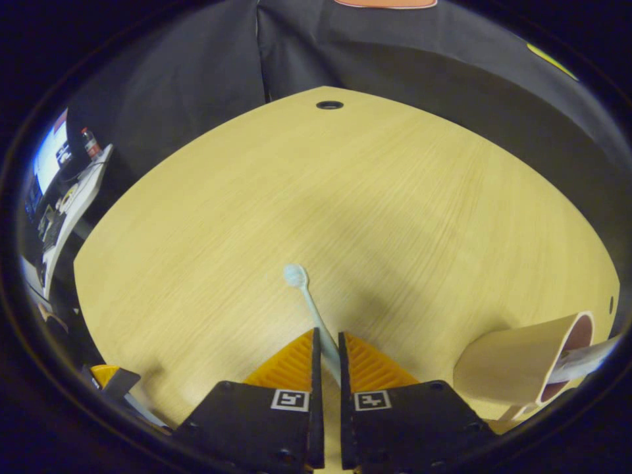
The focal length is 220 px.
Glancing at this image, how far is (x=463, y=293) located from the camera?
17.5cm

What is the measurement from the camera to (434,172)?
25.5cm

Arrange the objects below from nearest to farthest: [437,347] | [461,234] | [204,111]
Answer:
[437,347], [461,234], [204,111]

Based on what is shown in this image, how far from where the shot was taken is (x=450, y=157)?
26.5 centimetres

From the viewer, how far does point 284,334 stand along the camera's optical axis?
186 millimetres

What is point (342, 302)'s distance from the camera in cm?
19.6

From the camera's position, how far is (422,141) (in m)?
0.292

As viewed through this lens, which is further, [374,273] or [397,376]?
[374,273]

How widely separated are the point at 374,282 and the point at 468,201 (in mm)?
179

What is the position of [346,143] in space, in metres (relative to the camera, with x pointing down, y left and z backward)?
(-0.176, -0.048, -0.315)

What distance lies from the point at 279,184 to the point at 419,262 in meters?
0.215

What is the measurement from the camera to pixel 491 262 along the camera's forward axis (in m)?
0.183

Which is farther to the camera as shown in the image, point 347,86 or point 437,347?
point 347,86

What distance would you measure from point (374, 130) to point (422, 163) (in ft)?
0.399

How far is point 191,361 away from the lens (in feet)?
0.579

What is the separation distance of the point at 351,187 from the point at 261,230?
5.09 inches

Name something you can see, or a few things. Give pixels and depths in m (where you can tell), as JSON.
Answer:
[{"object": "cup", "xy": [515, 369]}, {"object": "toothbrush", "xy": [296, 276]}, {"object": "desk", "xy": [370, 198], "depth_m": 0.250}, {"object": "toothpaste", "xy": [587, 359]}]

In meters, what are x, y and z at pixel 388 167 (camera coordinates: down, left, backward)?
(-0.113, -0.101, -0.272)
